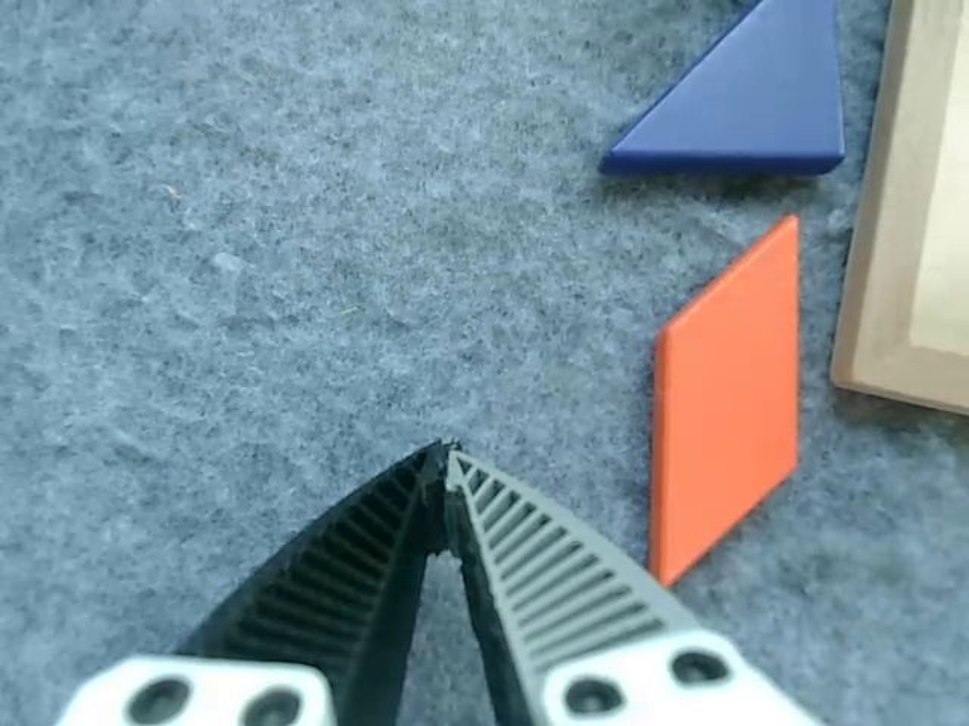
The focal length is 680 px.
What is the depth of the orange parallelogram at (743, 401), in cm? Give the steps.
Physical span ≈ 2.6 cm
Opposite edges: (656, 398), (796, 403)
Span in the image = √((796 - 656)² + (403 - 398)²) = 140 px
Depth = focal length × physical span / span in the image = 680 × 2.6 / 140 = 12.6 cm
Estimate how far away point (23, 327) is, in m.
0.136
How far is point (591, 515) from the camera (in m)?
0.134
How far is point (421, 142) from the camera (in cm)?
14.0
